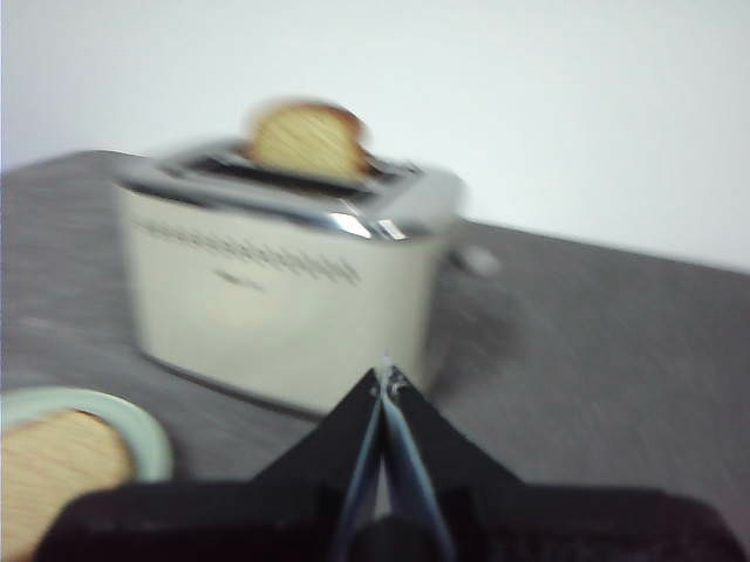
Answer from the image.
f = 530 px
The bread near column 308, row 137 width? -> ~4.7cm
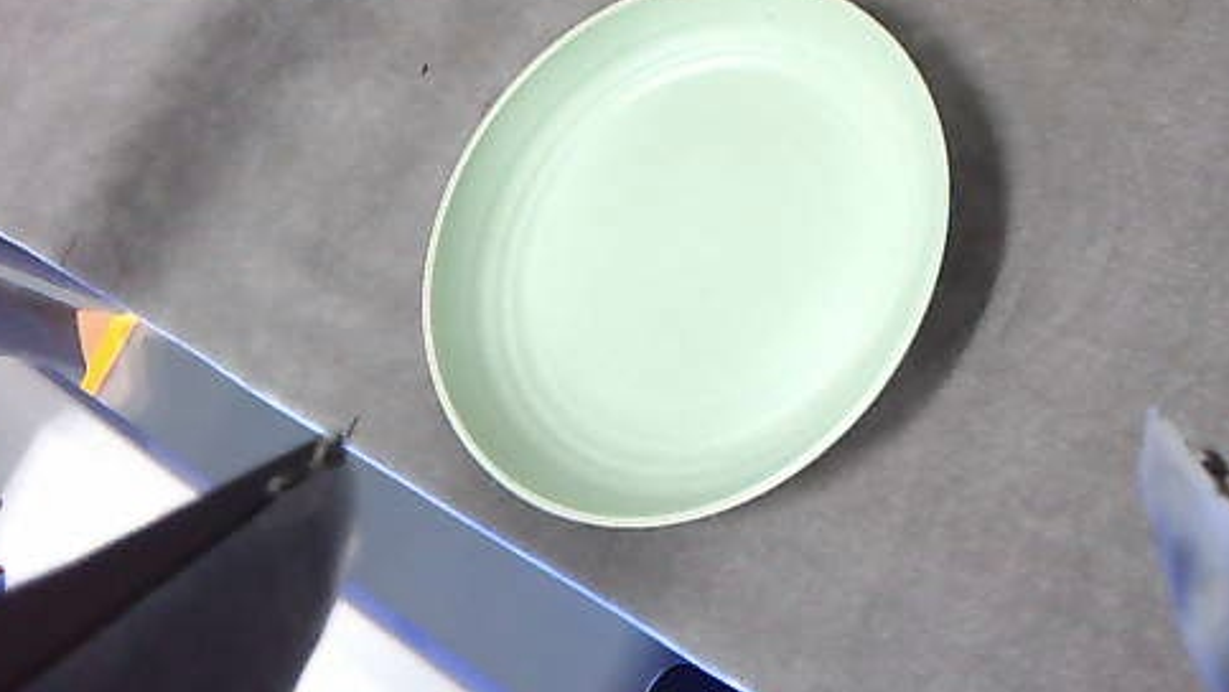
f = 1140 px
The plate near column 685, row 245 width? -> ~19.7cm
